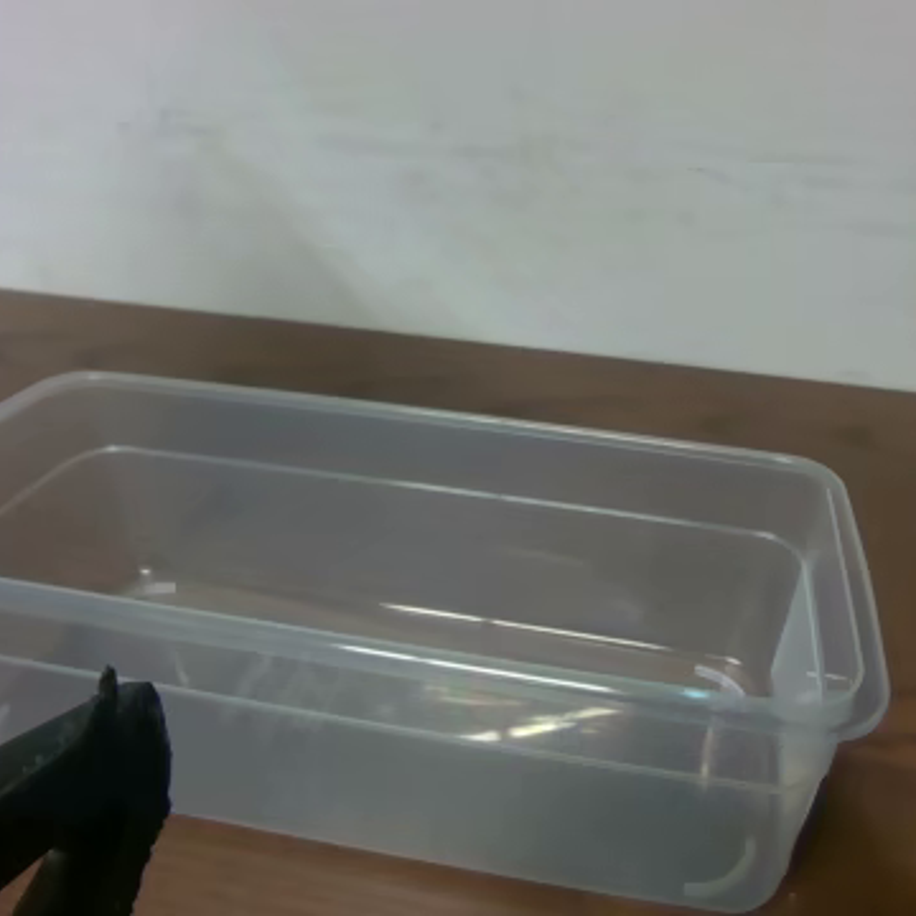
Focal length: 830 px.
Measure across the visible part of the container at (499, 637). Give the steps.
Actual span ≈ 15.2 cm
Edges: (309, 835), (366, 404)
Span in pixels = sqrt((366 - 309)^2 + (835 - 404)^2) = 435 px
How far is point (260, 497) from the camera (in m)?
0.344
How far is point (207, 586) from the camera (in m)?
0.374
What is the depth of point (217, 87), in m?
0.576
